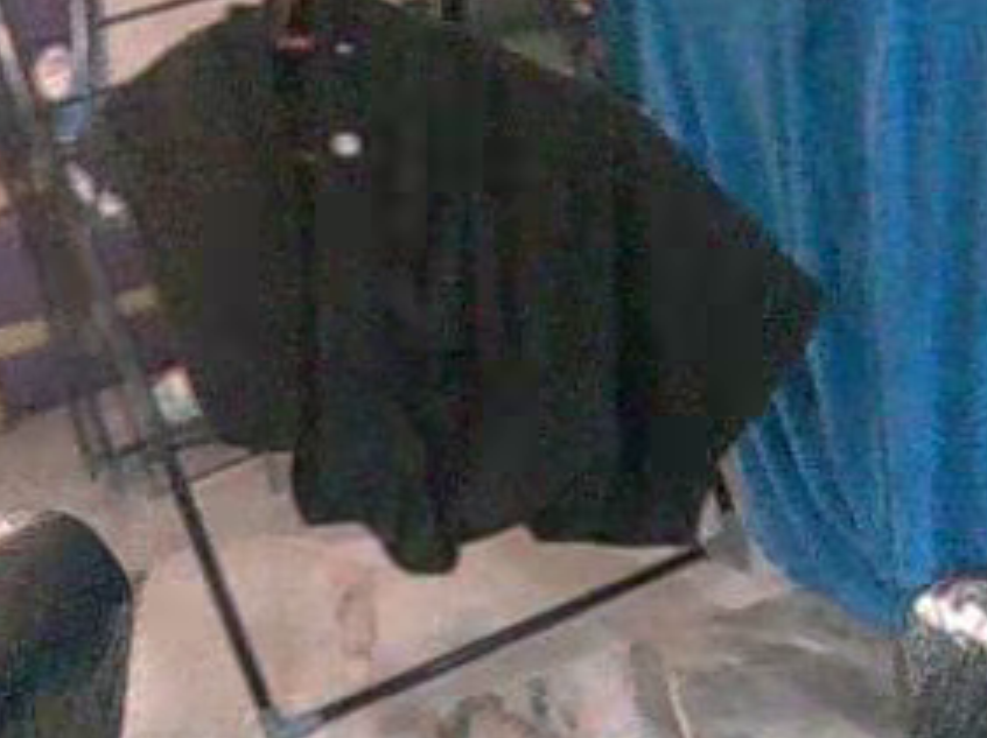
Turning the camera which way, left or right, would fail to move the blue shirt @ (883, 215) toward the centre of the frame?
Answer:
left
To centre the blue shirt @ (883, 215), which direction would be counterproductive to pan, right or left?
Answer:
left
